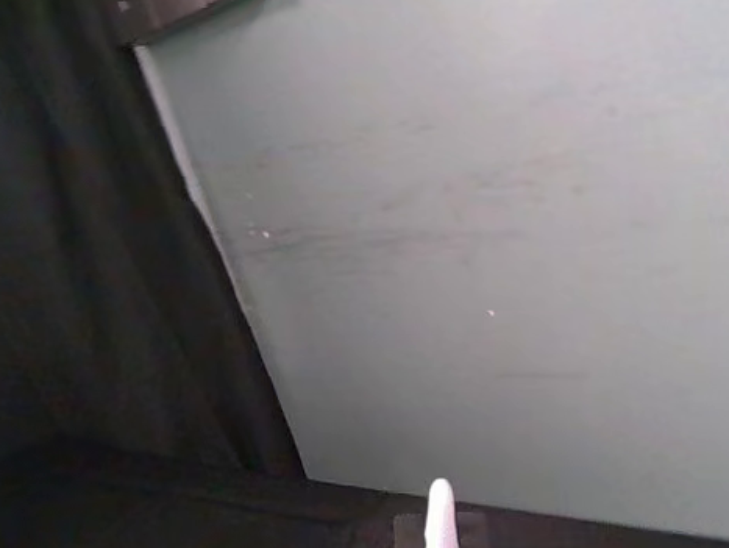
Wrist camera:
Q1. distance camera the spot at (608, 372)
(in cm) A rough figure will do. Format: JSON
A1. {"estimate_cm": 71}

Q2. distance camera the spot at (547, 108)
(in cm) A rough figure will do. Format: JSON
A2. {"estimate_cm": 64}

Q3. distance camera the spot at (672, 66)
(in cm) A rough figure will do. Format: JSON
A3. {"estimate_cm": 57}

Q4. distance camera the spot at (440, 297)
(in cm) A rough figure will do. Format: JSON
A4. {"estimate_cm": 80}

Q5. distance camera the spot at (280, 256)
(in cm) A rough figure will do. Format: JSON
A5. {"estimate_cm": 92}

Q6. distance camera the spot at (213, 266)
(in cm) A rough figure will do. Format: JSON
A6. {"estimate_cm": 94}

